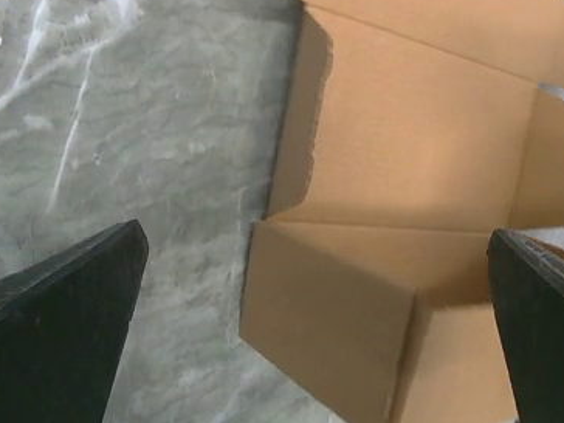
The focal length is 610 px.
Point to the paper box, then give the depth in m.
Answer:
[417, 147], 0.287 m

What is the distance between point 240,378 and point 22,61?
0.493ft

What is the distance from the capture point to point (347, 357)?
0.669 ft

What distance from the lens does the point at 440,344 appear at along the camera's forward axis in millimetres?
186

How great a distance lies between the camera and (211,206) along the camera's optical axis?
9.92 inches

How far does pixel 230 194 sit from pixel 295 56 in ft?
0.227

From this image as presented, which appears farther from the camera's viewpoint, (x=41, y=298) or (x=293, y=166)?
(x=293, y=166)

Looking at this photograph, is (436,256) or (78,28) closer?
(78,28)

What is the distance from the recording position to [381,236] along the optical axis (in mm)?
283

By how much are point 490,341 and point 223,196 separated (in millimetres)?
119

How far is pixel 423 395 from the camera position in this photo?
189mm

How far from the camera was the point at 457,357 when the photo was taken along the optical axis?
19.2 cm

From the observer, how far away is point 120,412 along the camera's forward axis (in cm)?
23.5

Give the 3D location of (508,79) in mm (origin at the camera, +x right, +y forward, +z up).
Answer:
(119, 304, 69)

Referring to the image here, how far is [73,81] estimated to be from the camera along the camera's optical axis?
0.718ft

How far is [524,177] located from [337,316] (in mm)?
180

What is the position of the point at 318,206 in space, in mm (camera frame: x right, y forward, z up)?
(16, 262, 2)

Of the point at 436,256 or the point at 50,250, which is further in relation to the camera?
the point at 436,256
